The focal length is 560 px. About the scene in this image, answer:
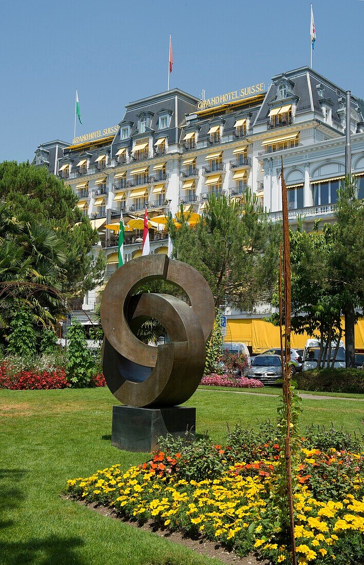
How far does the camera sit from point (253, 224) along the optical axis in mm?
27750

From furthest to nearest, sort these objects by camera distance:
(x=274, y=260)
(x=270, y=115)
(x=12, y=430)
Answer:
(x=270, y=115) > (x=274, y=260) > (x=12, y=430)

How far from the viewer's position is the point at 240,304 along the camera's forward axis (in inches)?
1141

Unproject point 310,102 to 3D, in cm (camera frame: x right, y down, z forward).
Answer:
(988, -1378, 4288)

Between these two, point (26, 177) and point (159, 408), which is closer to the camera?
point (159, 408)

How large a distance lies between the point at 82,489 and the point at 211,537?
73.3 inches

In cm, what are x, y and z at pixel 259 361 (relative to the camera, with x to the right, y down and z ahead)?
(362, 367, 2600)

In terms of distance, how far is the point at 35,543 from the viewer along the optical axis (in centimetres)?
487

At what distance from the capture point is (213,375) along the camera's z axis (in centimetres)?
2266

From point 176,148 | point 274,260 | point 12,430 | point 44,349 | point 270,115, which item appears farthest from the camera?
point 176,148

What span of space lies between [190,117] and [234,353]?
1379 inches

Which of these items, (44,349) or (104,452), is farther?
(44,349)

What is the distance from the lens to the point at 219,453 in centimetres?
698

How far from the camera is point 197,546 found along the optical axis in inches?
198

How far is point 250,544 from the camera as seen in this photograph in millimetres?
4738

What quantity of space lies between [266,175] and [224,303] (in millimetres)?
13450

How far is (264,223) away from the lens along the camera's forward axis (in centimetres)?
2806

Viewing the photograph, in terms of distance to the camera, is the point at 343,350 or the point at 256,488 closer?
the point at 256,488

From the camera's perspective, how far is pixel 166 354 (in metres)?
8.32

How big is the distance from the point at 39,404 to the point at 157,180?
4191 centimetres

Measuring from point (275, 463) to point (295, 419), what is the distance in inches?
98.0

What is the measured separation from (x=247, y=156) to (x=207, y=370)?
28.2m

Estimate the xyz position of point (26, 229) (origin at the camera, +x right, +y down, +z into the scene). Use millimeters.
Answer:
(-6466, -2220, 23312)
